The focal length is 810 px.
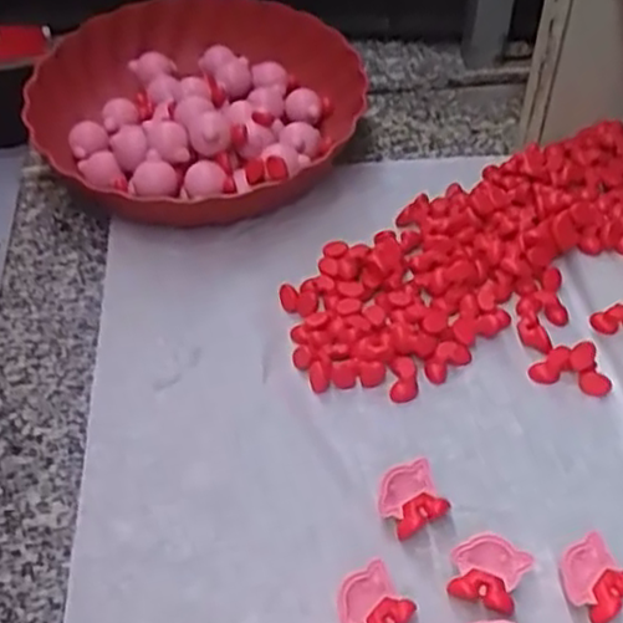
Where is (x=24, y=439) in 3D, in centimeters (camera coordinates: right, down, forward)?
(-16.3, 7.3, 45.4)

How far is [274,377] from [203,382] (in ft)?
0.139

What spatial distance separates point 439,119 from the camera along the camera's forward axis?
65.9 centimetres

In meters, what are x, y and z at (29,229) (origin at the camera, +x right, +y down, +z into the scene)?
(-0.201, -0.058, 0.575)

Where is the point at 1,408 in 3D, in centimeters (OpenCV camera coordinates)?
(-18.1, 5.7, 46.7)

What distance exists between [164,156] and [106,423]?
0.617 feet

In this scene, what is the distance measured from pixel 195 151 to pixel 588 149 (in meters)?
0.269

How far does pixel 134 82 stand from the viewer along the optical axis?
2.160 feet

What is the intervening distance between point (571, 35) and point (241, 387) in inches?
12.48

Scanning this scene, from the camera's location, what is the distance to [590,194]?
553mm

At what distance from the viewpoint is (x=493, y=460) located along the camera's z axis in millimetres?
440

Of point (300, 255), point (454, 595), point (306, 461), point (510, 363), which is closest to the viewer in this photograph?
point (454, 595)

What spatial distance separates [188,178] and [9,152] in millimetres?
581

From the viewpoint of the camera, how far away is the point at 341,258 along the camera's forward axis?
525mm

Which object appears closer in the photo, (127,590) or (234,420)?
(127,590)

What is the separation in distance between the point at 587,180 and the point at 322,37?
0.743 feet

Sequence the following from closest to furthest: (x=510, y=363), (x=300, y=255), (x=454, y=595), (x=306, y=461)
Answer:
(x=454, y=595) → (x=306, y=461) → (x=510, y=363) → (x=300, y=255)

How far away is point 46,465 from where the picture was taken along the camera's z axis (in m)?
0.440

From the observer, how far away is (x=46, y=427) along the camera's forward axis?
459 millimetres

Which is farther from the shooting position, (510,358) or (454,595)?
(510,358)

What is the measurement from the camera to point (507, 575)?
1.250 ft

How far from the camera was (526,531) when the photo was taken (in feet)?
1.349
